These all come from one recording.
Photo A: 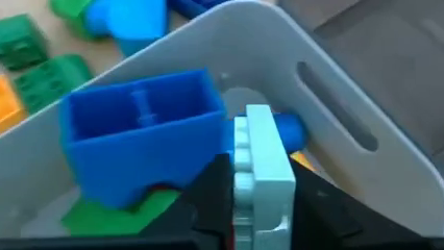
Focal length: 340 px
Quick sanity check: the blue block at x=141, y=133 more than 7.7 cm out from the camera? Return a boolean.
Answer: True
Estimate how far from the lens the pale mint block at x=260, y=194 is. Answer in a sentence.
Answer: The estimated depth of the pale mint block at x=260, y=194 from the camera is 7.8 cm.
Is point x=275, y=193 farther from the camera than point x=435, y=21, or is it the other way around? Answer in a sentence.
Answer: Comparing how far point x=275, y=193 and point x=435, y=21 are from the camera, the farther is point x=435, y=21.
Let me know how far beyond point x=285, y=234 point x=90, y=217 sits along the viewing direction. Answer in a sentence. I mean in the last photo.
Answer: Point x=90, y=217 is more remote from the camera than point x=285, y=234 by 7.9 cm.
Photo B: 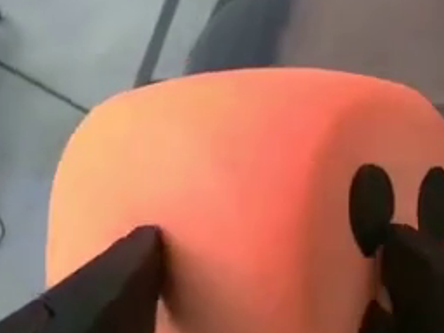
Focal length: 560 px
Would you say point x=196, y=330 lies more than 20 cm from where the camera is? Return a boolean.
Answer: False
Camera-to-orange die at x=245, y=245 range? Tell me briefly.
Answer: The depth of the orange die at x=245, y=245 is 9.0 cm.
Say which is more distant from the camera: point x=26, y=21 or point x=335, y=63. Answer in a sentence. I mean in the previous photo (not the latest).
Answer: Seen from the camera, of point x=26, y=21 and point x=335, y=63 the further one is point x=26, y=21.
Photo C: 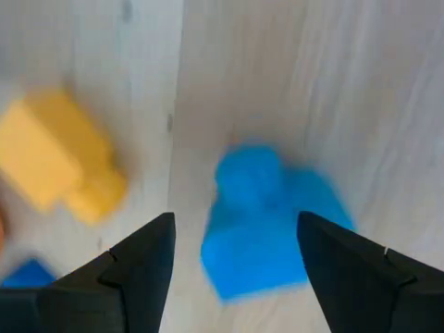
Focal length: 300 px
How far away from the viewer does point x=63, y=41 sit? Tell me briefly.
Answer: Along the camera's viewing axis, point x=63, y=41 is 13.0 cm out.
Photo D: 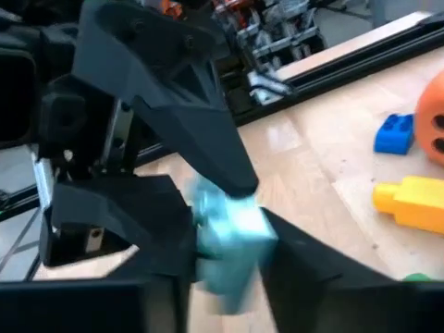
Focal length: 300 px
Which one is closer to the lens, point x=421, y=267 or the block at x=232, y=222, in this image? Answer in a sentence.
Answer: Of point x=421, y=267 and the block at x=232, y=222, the one in front from the camera's view is the block at x=232, y=222.
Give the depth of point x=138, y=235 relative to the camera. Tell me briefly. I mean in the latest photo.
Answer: Point x=138, y=235 appears at a camera distance of 11.1 cm.
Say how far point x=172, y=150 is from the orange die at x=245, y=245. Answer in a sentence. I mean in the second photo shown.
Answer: The Euclidean distance from point x=172, y=150 to the orange die at x=245, y=245 measures 2.2 cm.
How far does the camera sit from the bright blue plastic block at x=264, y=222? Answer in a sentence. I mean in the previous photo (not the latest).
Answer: The bright blue plastic block at x=264, y=222 has a depth from the camera of 10.9 cm.
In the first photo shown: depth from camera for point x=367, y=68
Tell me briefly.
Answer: The distance between the lens and point x=367, y=68 is 23.8 cm.
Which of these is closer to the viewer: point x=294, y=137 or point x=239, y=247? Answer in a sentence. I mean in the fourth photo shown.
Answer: Out of point x=294, y=137 and point x=239, y=247, closest to the camera is point x=239, y=247.
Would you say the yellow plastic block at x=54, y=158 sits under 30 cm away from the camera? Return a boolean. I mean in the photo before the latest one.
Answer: True
